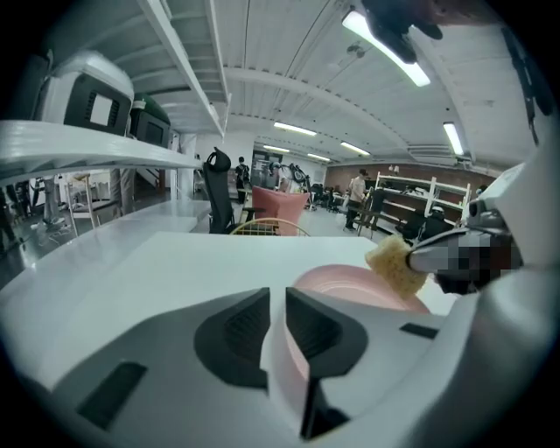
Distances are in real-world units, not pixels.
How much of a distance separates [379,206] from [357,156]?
2.32m

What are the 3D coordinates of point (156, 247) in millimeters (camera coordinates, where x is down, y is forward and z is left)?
(55, 258, 307)

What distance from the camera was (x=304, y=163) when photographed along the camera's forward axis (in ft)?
16.57

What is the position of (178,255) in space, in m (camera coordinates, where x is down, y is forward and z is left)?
(0.070, 0.254, 0.226)

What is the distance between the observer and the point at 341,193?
16.736ft

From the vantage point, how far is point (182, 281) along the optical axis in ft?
0.63

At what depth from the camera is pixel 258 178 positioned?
5.07 metres

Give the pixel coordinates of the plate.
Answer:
(346, 283)

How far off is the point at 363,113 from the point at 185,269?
148.53 inches

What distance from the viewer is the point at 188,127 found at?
1.00 m

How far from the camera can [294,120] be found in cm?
324.7

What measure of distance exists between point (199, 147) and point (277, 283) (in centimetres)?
528.7

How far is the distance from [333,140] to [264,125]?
2.43m

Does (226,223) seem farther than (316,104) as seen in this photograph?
No

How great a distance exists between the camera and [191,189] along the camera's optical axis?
157.8cm

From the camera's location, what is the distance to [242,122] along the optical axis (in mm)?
3539

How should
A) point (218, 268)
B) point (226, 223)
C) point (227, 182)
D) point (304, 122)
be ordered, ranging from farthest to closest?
point (304, 122)
point (227, 182)
point (226, 223)
point (218, 268)

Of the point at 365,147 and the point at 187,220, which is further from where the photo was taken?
the point at 365,147
